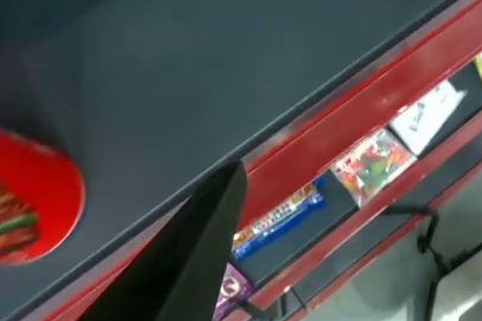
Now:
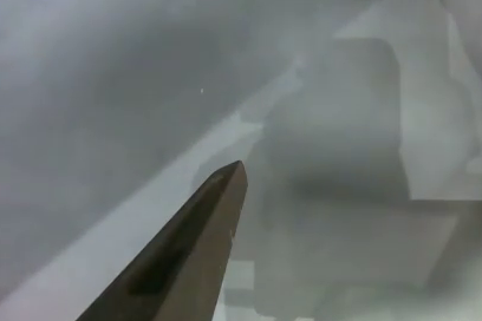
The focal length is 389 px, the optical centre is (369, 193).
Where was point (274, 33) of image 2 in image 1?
out of view
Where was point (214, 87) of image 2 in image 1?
out of view
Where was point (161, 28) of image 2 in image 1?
out of view
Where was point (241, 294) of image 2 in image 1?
out of view
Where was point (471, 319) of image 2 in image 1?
[414, 4]
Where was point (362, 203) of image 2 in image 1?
out of view
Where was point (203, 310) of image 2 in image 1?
on the gripper
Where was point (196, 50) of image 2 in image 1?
out of view
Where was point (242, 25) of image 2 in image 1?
out of view
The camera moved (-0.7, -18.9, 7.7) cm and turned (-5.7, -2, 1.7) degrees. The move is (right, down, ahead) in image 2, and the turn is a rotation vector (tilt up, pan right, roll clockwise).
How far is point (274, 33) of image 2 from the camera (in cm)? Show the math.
Match in image 1: out of view, so can't triangulate
Depth by eye ~ 17.1 cm
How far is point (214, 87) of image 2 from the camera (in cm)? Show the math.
Match in image 1: out of view, so can't triangulate
Depth by eye ~ 16.9 cm
